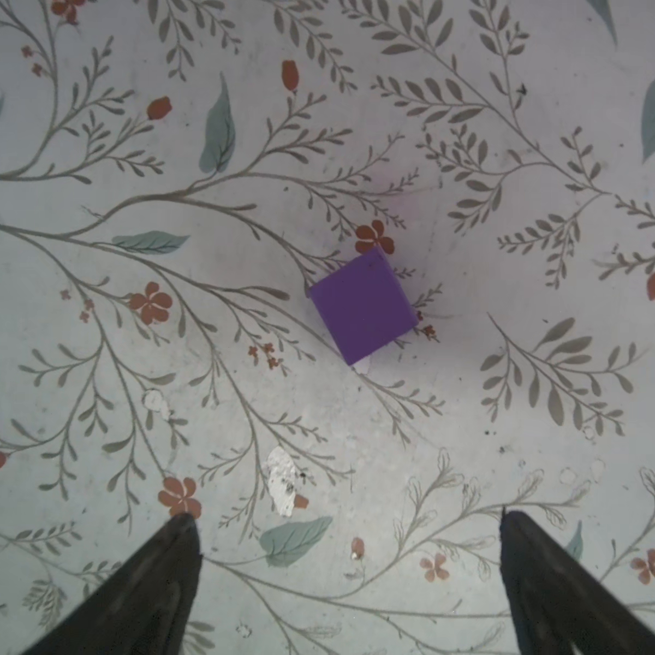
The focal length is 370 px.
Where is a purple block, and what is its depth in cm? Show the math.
Position in the image: (364, 308)
Edge pixels: (327, 326), (399, 285)
Span in pixels = √((399 - 327)² + (326 - 285)²) = 83 px
Actual span ≈ 2.8 cm
Depth = focal length × actual span / span in pixels = 370 × 2.8 / 83 = 12.5 cm
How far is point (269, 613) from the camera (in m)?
0.158
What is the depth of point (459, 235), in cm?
13.9
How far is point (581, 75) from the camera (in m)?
0.131
